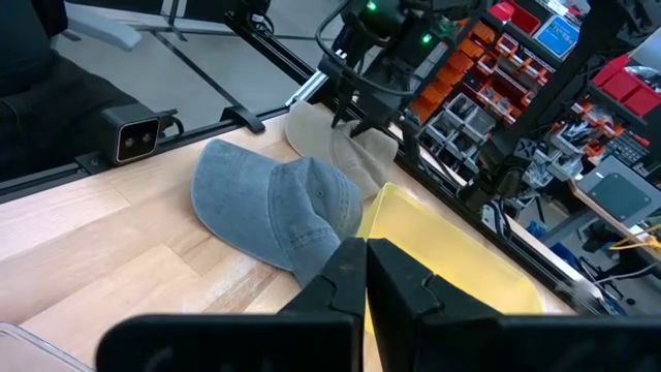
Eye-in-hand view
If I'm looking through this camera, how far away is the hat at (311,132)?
51.0 cm
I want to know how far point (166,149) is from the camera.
36.2 cm
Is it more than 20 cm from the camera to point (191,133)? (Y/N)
Y
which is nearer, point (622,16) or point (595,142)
point (622,16)
